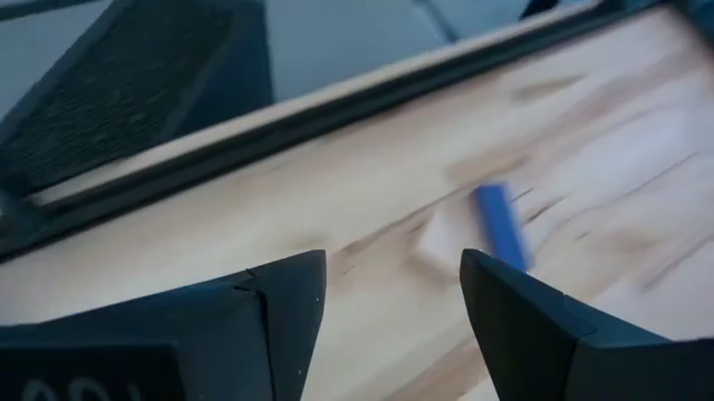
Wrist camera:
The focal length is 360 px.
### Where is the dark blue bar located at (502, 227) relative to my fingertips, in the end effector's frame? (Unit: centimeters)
10.5 cm to the right / 6.2 cm down / 17.2 cm forward.

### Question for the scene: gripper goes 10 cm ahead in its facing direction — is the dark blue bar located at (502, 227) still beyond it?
Yes.

